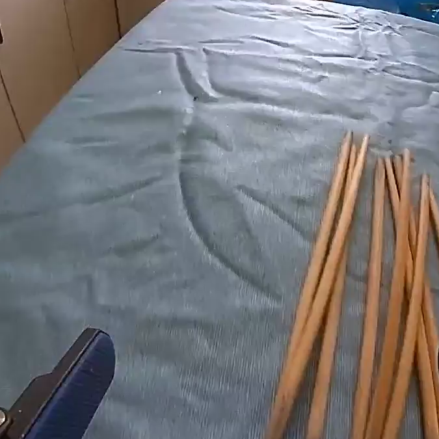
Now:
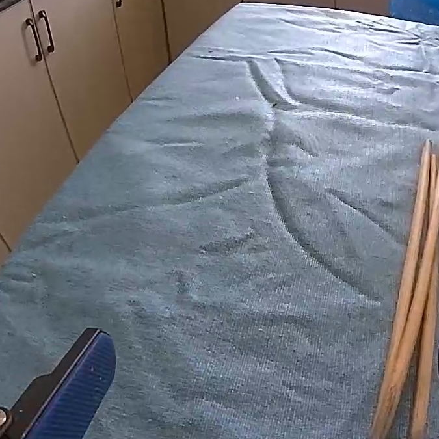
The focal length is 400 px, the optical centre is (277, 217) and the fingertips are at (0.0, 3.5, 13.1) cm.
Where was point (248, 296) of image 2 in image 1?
[151, 298]
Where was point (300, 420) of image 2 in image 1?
[195, 423]
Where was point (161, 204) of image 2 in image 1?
[75, 206]
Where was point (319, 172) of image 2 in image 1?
[231, 167]
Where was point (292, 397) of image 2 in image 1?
[189, 401]
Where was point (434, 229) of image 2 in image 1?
[345, 225]
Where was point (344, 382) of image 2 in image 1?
[241, 386]
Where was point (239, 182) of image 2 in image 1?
[151, 181]
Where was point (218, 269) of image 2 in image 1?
[124, 271]
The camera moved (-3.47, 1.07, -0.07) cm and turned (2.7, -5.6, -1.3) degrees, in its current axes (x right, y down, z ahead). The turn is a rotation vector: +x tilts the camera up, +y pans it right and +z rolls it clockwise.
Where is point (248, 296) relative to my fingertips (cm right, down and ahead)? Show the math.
In image 1: (151, 298)
Lens distortion: too large to triangulate
Depth ≈ 21.3 cm
Right of the camera = (x − centre x) × depth / focal length = (248 − 277) × 21.3 / 400 = -1.5 cm
Down from the camera = (y − centre y) × depth / focal length = (296 − 217) × 21.3 / 400 = 4.2 cm
From the fingertips = (right, down, depth) − fingertips = (-1.5, 4.2, 21.3) − (0.0, 3.5, 13.1) = (-1.5, 0.7, 8.2) cm
Would the fingertips close on that exact spot? no
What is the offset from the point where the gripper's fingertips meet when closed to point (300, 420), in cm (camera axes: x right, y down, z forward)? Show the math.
In image 1: (195, 423)
Lens distortion: too large to triangulate
Depth ≈ 16.5 cm
Right of the camera ≈ 1.0 cm
Down from the camera ≈ 9.2 cm
From the fingertips = (right, down, depth) − fingertips = (1.0, 9.2, 16.5) − (0.0, 3.5, 13.1) = (1.0, 5.7, 3.4) cm
Would the fingertips close on that exact spot? no
